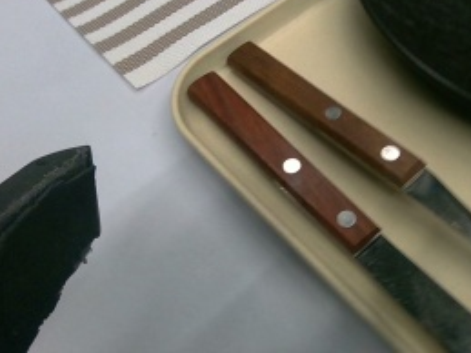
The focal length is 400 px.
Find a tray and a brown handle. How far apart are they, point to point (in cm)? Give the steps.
Tray: at (315, 30), depth ~ 20.0 cm
Brown handle: at (346, 222), depth ~ 13.1 cm
Gap in the image plane ~ 8.2 cm
Depth gap = 20.0 - 13.1 = 6.9 cm
Distance = sqrt(gap in the image plane**2 + depth gap**2) = sqrt(8.2**2 + 6.9**2) = 10.7 cm
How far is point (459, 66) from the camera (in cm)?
15.6
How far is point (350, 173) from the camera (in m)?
0.15
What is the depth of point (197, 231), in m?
0.15
